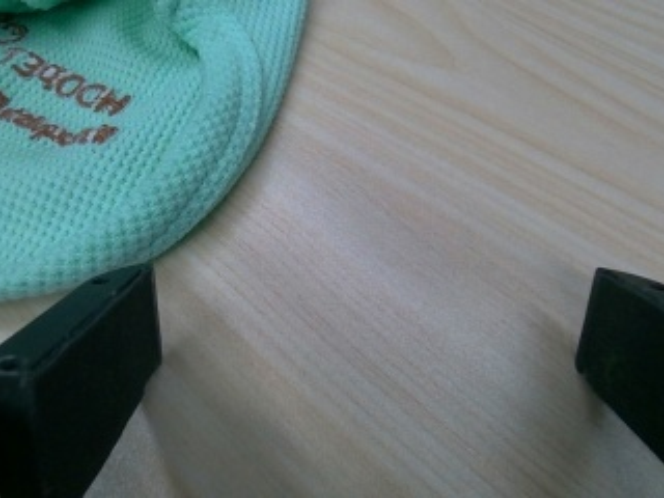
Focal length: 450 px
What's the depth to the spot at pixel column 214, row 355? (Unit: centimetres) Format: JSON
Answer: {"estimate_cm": 9.9}
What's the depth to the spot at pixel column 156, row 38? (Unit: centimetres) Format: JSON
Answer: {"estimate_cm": 13.8}
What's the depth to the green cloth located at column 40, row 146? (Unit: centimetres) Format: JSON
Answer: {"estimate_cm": 10.5}
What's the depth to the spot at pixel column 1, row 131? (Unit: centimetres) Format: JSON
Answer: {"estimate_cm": 10.7}
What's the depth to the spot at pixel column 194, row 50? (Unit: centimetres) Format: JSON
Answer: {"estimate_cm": 13.5}
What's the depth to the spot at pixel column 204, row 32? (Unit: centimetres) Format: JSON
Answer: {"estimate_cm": 13.5}
